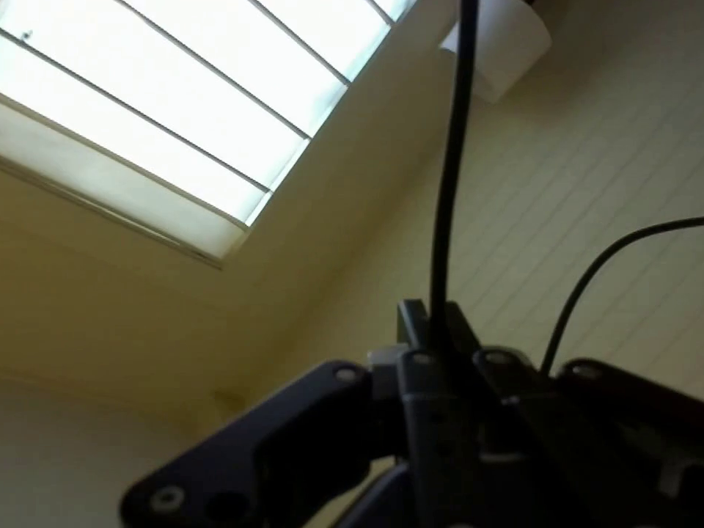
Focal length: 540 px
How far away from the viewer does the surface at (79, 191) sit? about 1.61 metres
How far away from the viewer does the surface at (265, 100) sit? about 1.66 metres
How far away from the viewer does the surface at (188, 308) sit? about 2.01 metres
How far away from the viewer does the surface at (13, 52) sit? about 1.31 metres
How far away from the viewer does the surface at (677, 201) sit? about 1.32 metres
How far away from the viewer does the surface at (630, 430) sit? about 0.11 metres
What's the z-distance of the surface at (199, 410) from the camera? about 2.32 metres
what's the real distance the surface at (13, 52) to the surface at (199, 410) about 1.55 metres
